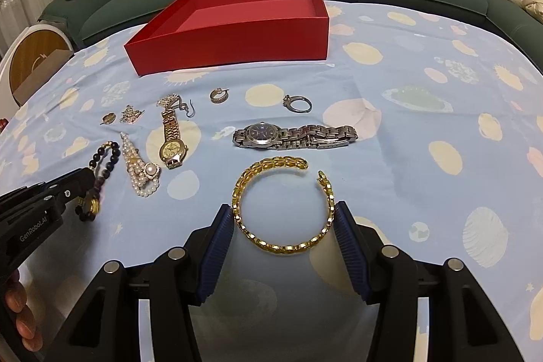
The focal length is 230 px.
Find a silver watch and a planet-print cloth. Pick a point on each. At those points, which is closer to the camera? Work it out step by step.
Silver watch: at (261, 135), depth: about 17.2 cm
Planet-print cloth: at (466, 161), depth: about 14.5 cm
Compare the depths: 14.5 < 17.2
Answer: planet-print cloth
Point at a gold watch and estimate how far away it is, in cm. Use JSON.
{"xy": [172, 152], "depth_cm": 16.8}
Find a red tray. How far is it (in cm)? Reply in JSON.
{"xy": [196, 34], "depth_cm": 21.3}
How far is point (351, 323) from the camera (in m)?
0.093
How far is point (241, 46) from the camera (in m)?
0.226
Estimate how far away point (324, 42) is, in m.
0.220
